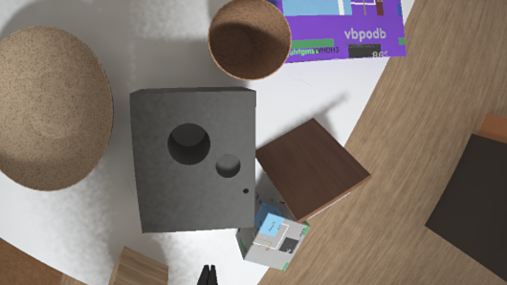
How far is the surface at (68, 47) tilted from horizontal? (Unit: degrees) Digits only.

44

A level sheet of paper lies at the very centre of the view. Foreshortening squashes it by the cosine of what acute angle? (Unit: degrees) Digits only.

18

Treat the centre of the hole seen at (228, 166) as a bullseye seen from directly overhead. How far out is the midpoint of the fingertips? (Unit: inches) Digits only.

1

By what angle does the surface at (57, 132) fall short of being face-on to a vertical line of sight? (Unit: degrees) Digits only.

0

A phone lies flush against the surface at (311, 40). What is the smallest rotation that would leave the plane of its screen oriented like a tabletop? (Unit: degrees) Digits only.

0

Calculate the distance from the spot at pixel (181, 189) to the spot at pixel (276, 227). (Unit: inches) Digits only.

4

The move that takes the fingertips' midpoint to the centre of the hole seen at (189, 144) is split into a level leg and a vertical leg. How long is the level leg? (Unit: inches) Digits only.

1

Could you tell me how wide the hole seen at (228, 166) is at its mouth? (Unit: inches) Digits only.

1

